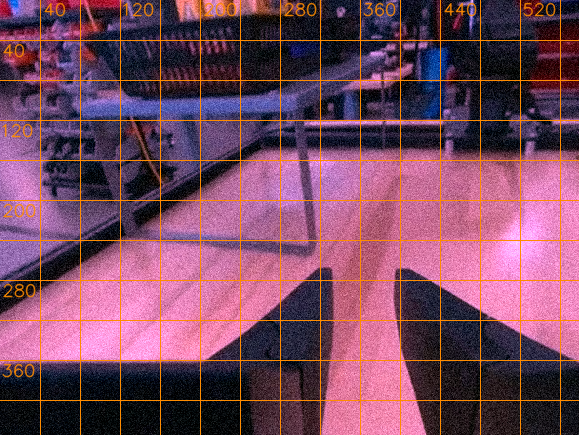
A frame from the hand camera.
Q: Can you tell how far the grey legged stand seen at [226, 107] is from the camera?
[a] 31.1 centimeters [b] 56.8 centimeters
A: a
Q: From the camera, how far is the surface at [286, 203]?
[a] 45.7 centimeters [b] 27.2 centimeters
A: a
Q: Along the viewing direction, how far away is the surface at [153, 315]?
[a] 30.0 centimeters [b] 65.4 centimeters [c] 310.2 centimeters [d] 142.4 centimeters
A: a
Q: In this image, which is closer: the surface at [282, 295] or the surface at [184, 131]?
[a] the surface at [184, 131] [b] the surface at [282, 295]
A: b
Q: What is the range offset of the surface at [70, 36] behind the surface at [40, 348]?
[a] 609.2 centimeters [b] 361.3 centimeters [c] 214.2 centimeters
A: c
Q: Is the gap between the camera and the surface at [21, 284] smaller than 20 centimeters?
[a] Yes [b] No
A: b
